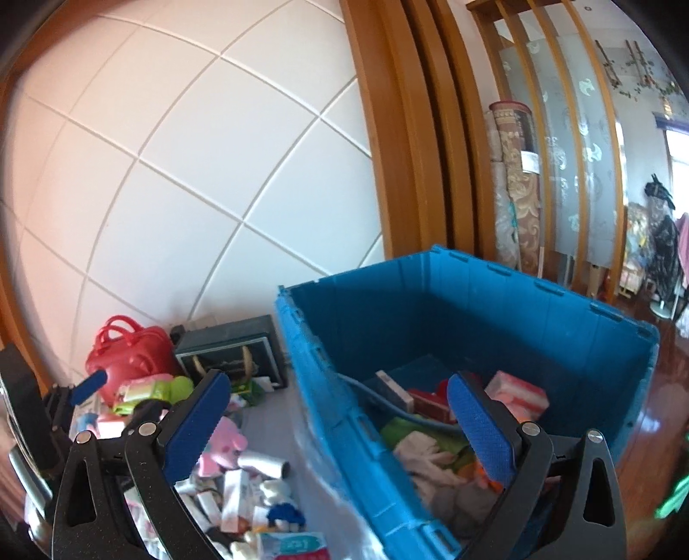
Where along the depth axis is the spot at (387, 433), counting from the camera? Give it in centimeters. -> approximately 43.1 centimetres
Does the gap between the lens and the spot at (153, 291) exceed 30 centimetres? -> yes
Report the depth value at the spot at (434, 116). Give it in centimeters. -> approximately 72.4 centimetres
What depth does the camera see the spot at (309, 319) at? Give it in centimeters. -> approximately 56.3 centimetres
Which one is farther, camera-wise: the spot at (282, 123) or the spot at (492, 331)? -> the spot at (282, 123)
